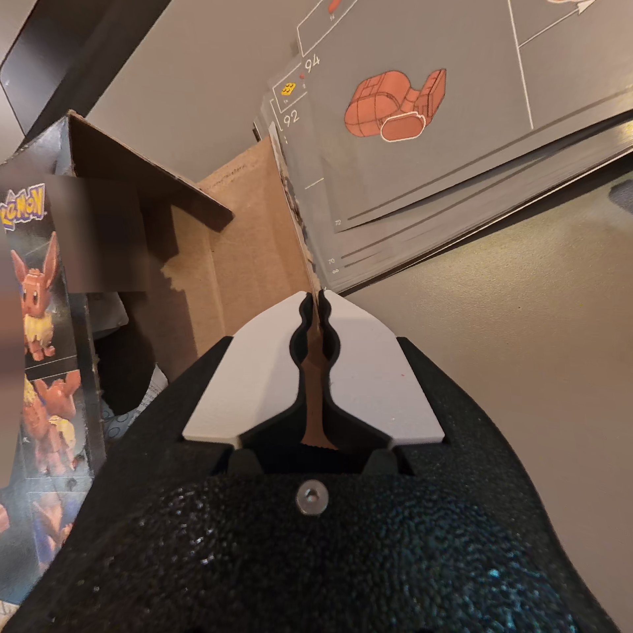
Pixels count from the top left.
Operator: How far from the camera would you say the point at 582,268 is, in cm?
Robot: 12.1
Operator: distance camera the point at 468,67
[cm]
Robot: 10.7
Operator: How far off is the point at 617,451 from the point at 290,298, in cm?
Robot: 16.1
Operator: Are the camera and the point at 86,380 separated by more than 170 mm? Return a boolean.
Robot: False
